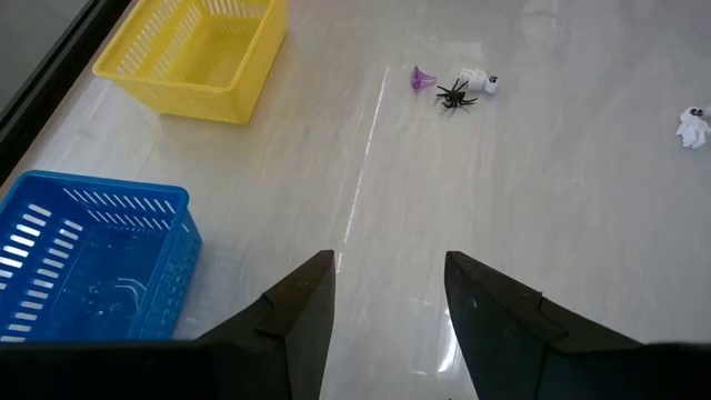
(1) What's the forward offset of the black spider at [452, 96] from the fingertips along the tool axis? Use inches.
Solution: 9.0
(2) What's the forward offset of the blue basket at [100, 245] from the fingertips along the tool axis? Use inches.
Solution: 5.5
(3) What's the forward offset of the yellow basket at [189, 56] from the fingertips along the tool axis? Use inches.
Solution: 10.7
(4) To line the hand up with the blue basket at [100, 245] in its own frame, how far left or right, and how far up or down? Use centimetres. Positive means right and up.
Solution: (-20.1, -6.3)
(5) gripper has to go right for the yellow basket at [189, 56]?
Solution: no
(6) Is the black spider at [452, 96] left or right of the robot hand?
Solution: right
